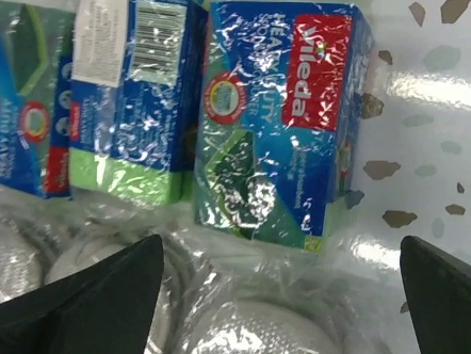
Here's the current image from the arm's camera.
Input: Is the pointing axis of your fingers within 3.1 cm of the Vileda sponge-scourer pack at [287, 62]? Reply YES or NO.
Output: YES
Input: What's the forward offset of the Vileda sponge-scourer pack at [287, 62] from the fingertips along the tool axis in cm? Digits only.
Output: 8.9
